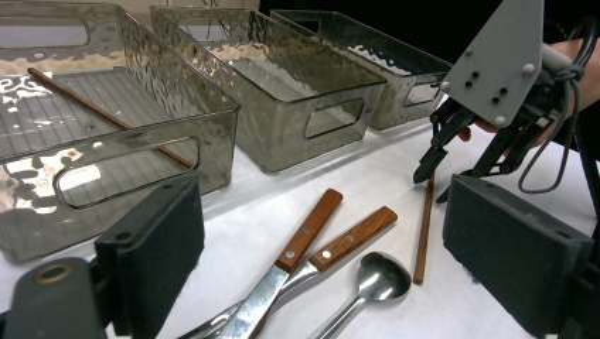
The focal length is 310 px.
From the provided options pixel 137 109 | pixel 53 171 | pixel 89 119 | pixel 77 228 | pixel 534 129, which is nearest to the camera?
pixel 53 171

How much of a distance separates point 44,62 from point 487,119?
1.479 feet

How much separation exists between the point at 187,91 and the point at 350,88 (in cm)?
14.9

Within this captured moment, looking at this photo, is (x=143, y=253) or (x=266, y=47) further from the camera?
(x=266, y=47)

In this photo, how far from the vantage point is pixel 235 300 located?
189mm

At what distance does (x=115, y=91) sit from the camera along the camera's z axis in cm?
34.5

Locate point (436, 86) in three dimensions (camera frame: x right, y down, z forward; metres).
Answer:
(0.186, -0.113, 0.417)

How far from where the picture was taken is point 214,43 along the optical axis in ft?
1.495

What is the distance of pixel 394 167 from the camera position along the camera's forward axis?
0.343m

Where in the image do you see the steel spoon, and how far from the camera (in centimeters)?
(371, 281), 21.4 centimeters

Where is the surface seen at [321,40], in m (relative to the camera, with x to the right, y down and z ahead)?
(0.030, -0.174, 0.412)

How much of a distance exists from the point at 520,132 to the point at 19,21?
479 mm

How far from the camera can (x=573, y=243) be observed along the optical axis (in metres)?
0.061

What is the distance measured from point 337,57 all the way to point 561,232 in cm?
34.1

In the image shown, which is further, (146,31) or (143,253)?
(146,31)

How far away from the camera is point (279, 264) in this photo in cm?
20.2

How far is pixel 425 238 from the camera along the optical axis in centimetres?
25.8

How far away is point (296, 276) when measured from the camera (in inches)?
7.97
